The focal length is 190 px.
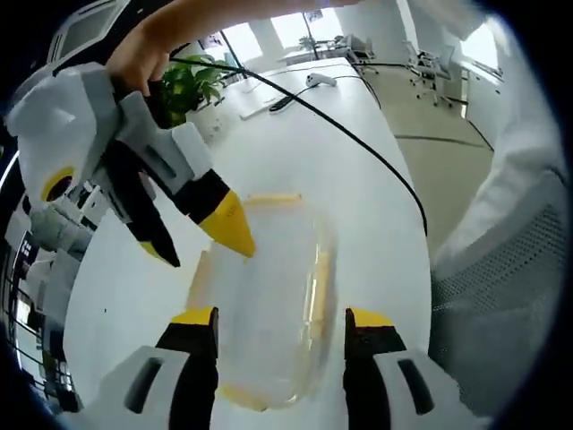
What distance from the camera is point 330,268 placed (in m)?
0.200

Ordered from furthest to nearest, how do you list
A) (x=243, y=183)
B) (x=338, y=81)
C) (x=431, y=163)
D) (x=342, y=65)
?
(x=431, y=163), (x=342, y=65), (x=338, y=81), (x=243, y=183)

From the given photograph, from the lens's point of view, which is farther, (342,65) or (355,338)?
(342,65)

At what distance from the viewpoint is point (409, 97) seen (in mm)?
1883

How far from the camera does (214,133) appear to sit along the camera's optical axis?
51.5 cm

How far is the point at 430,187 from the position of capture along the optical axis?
1.060 metres

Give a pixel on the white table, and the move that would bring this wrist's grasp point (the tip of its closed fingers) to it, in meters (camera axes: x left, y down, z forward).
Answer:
[358,197], offset (-0.104, -0.083, 0.118)

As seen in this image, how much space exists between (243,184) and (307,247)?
179mm

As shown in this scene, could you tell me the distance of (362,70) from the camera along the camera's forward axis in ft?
9.474

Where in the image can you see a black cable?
(360, 141)

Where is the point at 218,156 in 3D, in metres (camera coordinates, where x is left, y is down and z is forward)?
(0.171, -0.168, 0.450)

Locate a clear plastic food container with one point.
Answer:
(264, 296)

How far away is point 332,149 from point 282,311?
0.917 feet

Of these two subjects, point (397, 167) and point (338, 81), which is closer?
point (397, 167)

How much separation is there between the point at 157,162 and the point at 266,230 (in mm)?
186

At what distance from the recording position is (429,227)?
928 millimetres

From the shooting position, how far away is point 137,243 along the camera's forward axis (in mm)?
361

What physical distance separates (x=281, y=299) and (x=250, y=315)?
0.041m

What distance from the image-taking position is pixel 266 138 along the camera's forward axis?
1.384 feet

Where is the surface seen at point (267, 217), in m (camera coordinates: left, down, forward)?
(0.024, -0.006, 0.273)

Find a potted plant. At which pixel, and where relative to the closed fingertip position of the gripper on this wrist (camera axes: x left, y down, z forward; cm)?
(192, 85), offset (26.0, -44.1, 27.0)
